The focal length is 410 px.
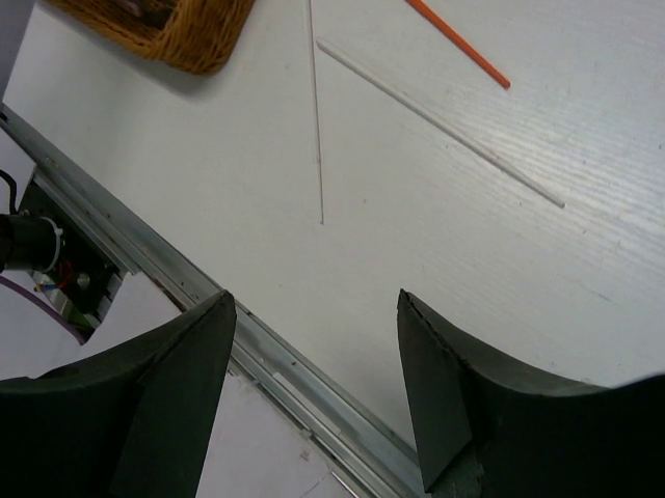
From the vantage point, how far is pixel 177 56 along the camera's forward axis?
35.8cm

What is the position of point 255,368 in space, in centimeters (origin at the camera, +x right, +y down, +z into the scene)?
(-6.8, 10.0, 35.8)

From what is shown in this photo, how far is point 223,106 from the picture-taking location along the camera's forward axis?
1.273 ft

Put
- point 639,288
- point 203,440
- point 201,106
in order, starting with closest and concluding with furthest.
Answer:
point 203,440
point 639,288
point 201,106

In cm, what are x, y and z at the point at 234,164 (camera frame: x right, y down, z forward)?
(-9.2, -8.5, 37.9)

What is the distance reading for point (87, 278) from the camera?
17.85 inches

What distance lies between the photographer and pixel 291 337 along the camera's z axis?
34.1 centimetres

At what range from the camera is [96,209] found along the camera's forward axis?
0.475 m

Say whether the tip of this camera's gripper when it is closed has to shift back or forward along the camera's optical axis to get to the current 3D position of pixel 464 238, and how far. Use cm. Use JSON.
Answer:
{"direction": "forward", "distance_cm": 13.2}

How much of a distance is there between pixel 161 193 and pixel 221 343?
336 mm

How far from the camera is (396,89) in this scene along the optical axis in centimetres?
30.7

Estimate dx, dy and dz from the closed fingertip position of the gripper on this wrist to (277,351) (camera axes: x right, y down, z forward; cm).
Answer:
(-4.1, 6.6, 19.9)

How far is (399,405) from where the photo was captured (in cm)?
29.6

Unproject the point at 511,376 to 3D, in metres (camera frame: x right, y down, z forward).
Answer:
(0.033, 0.022, 0.074)

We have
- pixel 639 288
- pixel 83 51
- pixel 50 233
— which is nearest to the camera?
pixel 639 288

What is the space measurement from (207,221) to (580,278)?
31.1 cm

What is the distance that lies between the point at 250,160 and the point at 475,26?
0.686 ft

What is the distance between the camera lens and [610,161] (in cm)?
24.5

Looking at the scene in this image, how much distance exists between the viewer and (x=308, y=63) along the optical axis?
13.65 inches

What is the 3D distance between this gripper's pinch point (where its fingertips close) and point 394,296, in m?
0.162

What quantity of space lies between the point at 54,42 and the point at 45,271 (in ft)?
1.002

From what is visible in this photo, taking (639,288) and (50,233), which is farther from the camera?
(50,233)

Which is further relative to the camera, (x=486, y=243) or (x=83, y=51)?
(x=83, y=51)

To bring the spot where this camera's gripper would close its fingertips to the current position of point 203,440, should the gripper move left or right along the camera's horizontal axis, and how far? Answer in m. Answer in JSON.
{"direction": "left", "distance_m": 0.030}

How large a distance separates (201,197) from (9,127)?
39.9cm

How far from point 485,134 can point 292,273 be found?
0.182 metres

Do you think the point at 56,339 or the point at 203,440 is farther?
the point at 56,339
